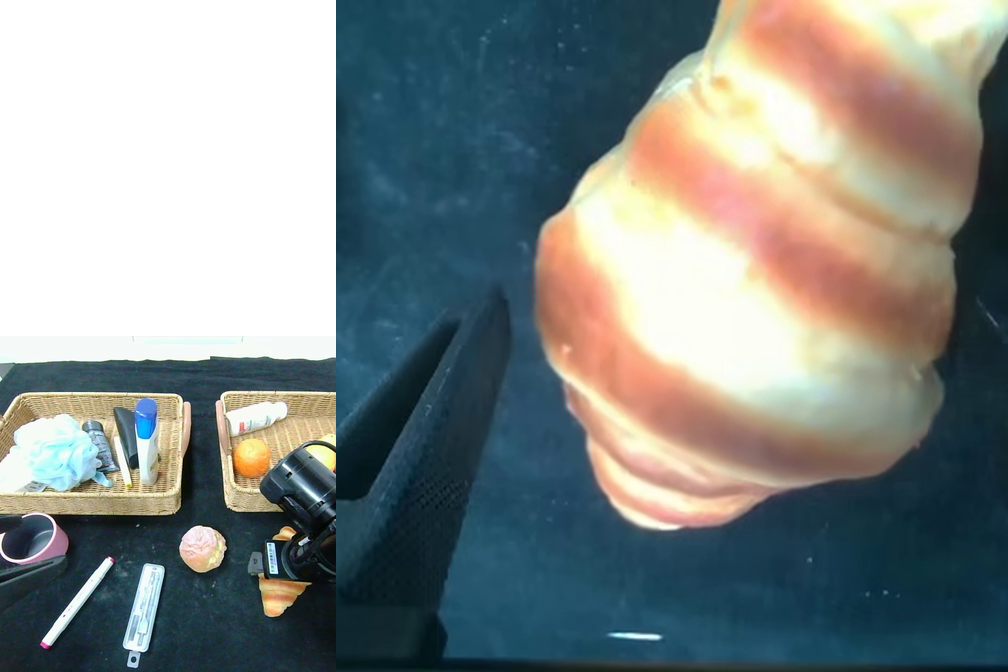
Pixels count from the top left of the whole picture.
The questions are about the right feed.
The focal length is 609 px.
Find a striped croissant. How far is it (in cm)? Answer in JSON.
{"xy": [764, 262], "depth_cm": 8.9}
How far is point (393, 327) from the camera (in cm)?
15.0
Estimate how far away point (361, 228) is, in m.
0.14
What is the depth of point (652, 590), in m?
0.20
